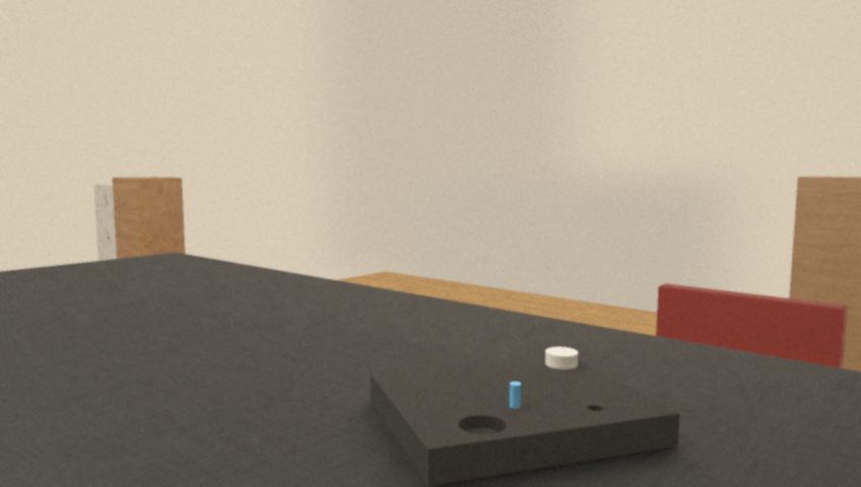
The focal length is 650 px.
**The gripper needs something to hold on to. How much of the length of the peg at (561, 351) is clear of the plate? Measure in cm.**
1

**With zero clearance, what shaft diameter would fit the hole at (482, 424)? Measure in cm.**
3

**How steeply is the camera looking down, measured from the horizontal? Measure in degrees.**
7

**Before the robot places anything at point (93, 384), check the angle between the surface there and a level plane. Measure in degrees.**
0

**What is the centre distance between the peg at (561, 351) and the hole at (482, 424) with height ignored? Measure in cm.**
14

